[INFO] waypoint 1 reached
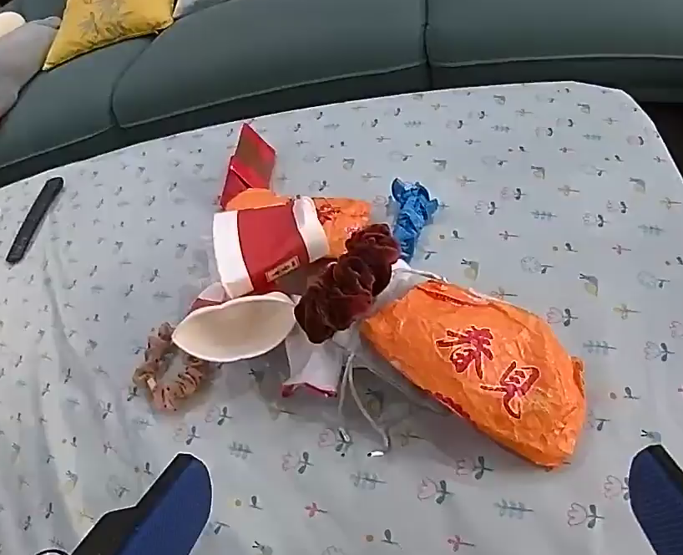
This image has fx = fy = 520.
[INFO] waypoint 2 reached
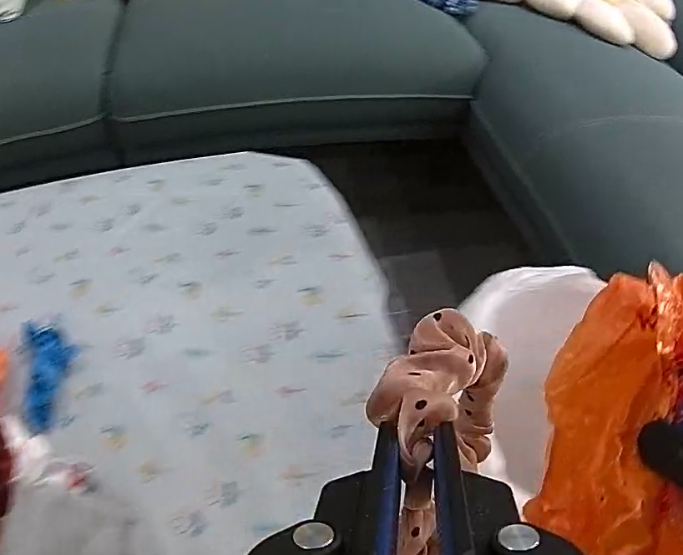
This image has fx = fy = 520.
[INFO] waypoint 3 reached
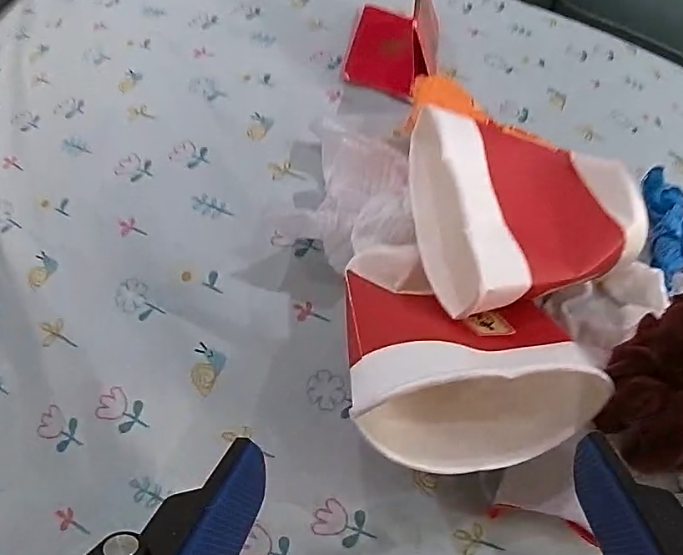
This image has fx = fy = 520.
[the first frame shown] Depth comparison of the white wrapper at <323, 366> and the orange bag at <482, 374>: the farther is the white wrapper.
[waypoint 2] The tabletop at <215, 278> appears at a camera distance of 41.3 cm.
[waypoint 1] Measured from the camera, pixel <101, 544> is 7.6 cm away.
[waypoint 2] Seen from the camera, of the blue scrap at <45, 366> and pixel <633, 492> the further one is the blue scrap at <45, 366>.
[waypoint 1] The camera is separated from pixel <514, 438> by 28.6 cm.
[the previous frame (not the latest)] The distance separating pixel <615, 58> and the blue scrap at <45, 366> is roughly 118.2 cm.
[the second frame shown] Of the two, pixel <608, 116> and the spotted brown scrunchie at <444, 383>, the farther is pixel <608, 116>.
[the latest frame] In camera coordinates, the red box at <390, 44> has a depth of 31.4 cm.
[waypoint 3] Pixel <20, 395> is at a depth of 19.0 cm.
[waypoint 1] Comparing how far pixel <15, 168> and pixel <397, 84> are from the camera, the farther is pixel <15, 168>.
